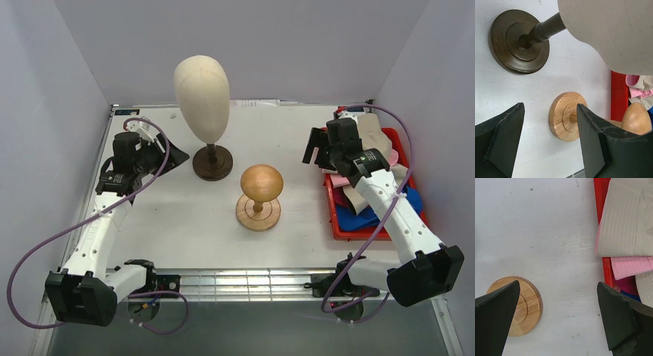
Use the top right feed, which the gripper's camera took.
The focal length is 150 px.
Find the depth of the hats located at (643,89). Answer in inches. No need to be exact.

24 in

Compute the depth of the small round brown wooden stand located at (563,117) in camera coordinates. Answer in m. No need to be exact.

0.43 m

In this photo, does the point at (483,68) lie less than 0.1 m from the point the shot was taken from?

no

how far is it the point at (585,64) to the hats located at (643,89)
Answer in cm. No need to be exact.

28 cm

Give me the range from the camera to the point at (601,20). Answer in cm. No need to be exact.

14 cm

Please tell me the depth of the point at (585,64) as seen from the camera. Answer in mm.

534 mm

